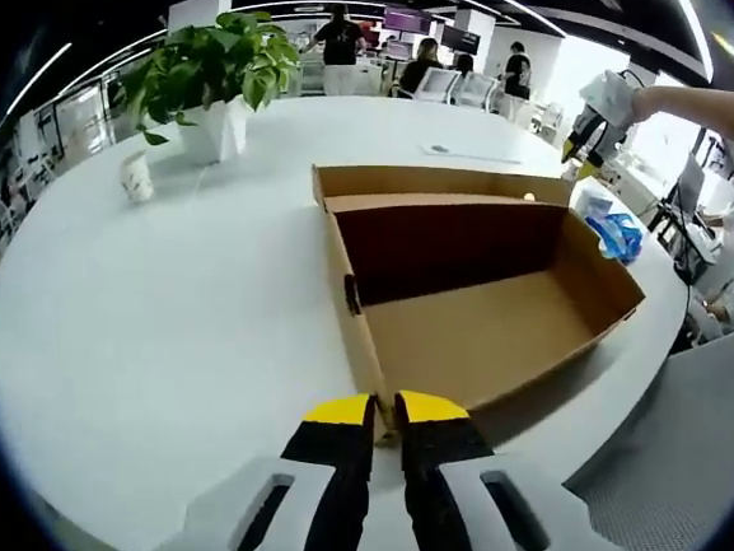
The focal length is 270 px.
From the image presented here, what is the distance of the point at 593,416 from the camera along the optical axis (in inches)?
6.73

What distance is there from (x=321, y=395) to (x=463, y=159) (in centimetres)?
53.4

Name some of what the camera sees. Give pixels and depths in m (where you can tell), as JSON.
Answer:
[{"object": "potted plant", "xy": [207, 74]}, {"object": "grey chair", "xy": [696, 430]}, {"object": "pack", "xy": [611, 230], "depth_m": 0.335}, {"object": "paper cup", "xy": [135, 176]}, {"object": "brown cardboard shoe box", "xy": [447, 239], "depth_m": 0.240}]

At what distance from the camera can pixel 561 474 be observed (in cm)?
13.9

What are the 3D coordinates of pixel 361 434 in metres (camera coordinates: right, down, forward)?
(-0.003, 0.053, 0.078)

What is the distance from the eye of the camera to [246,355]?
0.20 m

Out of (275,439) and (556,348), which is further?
(556,348)

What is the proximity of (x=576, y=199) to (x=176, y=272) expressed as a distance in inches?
31.31

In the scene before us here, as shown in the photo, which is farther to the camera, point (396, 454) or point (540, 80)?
point (540, 80)

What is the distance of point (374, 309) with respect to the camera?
0.801ft

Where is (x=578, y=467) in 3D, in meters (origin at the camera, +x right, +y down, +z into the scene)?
(0.189, 0.180, 0.139)

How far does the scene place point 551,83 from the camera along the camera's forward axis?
3199 mm

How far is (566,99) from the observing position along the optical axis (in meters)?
3.14

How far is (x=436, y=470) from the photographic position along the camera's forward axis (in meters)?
0.06

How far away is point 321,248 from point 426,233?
0.12m

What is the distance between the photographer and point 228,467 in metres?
0.14

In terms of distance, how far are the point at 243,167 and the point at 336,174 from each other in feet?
0.74

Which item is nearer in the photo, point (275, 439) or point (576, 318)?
point (275, 439)
